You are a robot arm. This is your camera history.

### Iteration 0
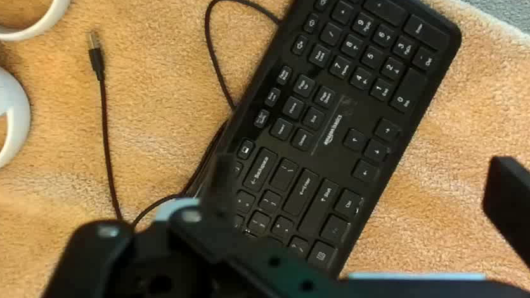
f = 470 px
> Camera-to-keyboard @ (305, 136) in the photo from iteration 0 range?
37.2 cm.

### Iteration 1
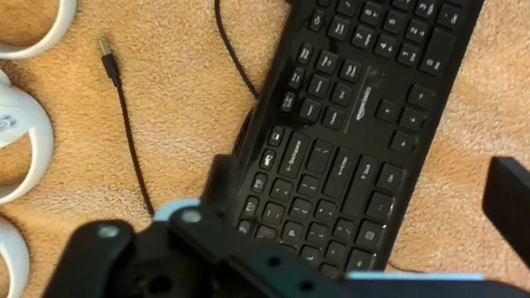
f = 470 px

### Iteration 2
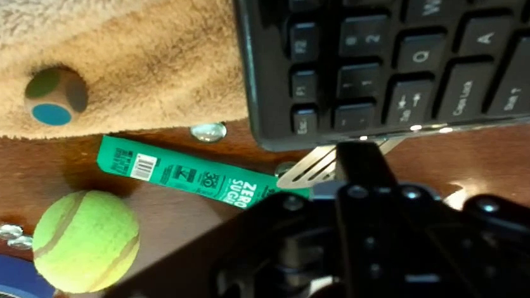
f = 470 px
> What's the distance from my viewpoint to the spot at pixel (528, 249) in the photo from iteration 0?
13.5 cm.
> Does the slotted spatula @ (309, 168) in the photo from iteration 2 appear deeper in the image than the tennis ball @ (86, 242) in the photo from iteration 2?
Nope.
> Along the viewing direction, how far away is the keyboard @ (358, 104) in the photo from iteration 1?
35.4 cm.
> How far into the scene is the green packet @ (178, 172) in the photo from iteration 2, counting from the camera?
27.0 cm.
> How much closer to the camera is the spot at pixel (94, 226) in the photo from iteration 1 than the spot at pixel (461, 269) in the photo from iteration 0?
30.4 cm.
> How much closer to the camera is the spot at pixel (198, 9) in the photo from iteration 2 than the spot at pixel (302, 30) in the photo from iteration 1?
16.3 cm.
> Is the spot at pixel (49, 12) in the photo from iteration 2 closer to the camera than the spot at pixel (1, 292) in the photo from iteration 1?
Yep.
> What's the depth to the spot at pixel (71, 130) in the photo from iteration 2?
23.1 cm.
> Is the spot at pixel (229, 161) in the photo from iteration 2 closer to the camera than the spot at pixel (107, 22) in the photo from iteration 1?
Yep.
